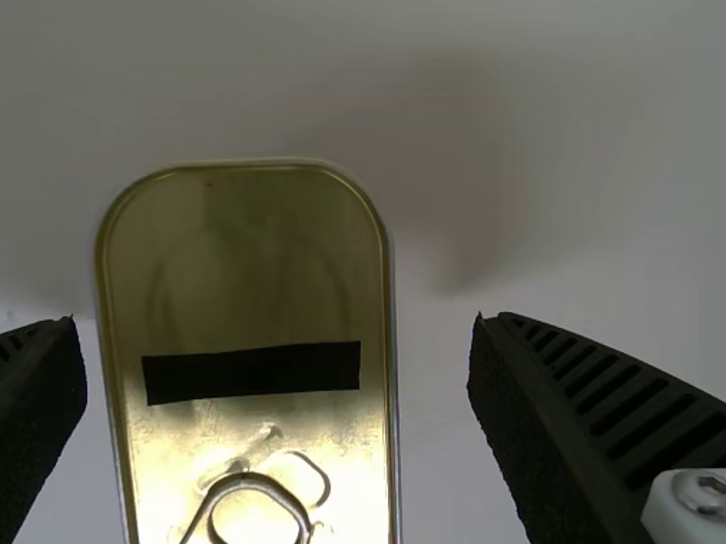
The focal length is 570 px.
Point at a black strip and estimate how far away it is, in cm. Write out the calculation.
Position in the image: (327, 367)
Edge pixels: (144, 380), (360, 364)
Span in the image = √((360 − 144)² + (380 − 364)²) = 217 px
Physical span ≈ 4.3 cm
Depth = focal length × physical span / span in the image = 570 × 4.3 / 217 = 11.3 cm
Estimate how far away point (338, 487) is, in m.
0.12
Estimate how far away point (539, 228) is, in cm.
15.9
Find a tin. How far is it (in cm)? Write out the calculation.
Position in the image: (245, 282)
Edge pixels: (109, 407), (393, 395)
Span in the image = √((393 − 109)² + (407 − 395)²) = 284 px
Physical span ≈ 5.7 cm
Depth = focal length × physical span / span in the image = 570 × 5.7 / 284 = 11.4 cm
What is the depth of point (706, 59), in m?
0.15
